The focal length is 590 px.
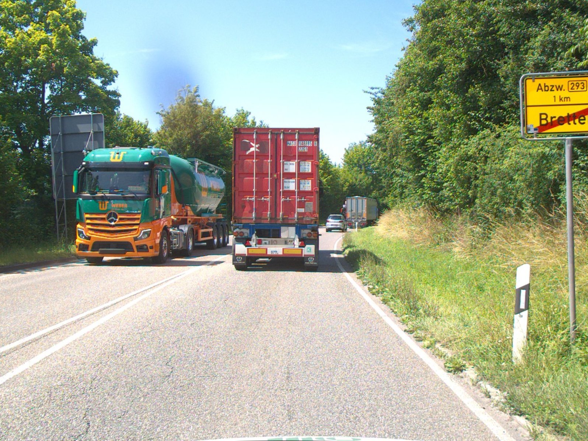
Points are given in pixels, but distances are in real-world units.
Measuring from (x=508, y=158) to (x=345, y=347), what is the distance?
748 centimetres

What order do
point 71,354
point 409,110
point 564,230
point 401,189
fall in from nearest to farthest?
point 71,354 → point 564,230 → point 409,110 → point 401,189

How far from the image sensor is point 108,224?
740 inches

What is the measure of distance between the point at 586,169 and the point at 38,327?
10.2 metres

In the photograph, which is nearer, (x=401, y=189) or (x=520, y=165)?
(x=520, y=165)

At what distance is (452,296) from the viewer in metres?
10.7

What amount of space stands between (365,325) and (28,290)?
24.3 feet

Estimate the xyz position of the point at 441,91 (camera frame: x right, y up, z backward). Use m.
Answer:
(4.58, 3.83, -18.51)

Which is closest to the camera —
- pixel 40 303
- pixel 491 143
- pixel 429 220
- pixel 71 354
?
pixel 71 354

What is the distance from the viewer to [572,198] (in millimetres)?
11768

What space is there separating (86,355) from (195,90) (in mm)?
52403

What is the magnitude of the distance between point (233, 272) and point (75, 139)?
1393 centimetres

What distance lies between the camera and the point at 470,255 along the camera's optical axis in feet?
49.3

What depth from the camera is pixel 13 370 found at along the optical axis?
19.1 ft

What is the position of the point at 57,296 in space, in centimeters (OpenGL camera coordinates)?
(-441, -134, -1100)

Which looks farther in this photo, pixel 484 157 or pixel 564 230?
pixel 484 157

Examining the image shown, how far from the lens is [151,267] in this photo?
17318 millimetres

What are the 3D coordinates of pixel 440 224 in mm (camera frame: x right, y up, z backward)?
(4711, -129, -19152)

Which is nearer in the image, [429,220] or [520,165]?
[520,165]

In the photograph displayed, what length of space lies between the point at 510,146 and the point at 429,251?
16.7 ft

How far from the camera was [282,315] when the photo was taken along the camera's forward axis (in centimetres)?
901

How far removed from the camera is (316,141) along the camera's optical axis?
1589cm

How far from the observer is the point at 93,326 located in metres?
8.06
